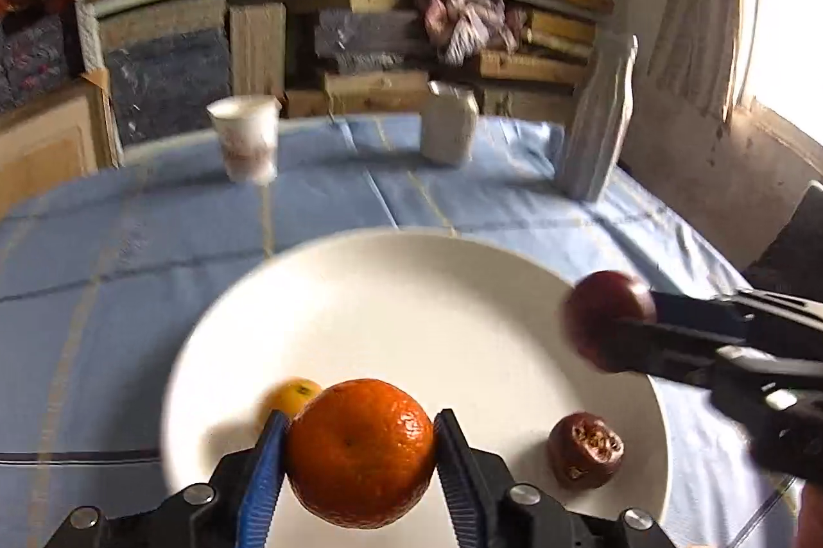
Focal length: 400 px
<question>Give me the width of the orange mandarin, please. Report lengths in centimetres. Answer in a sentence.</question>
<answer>The span of the orange mandarin from edge to edge is 4.2 cm.</answer>
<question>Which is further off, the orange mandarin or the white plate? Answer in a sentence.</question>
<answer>Between the white plate and the orange mandarin, the one that lies farther from the camera is the white plate.</answer>
